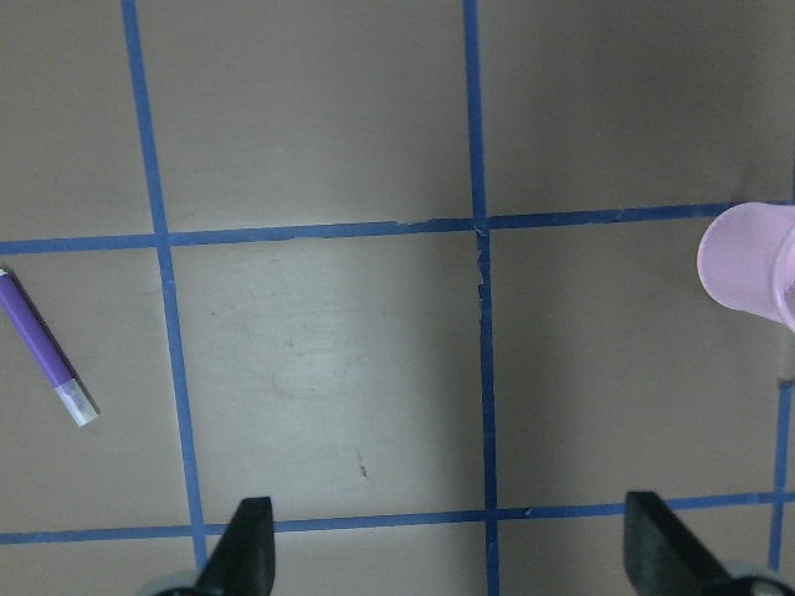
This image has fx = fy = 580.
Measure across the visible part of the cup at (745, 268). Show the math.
True size ≈ 7.8 cm
Edge pixels: (745, 204), (745, 311)
Apparent size = 311 - 204 = 107 px
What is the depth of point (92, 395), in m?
0.462
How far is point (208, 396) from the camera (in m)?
0.465
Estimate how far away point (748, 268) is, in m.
0.381
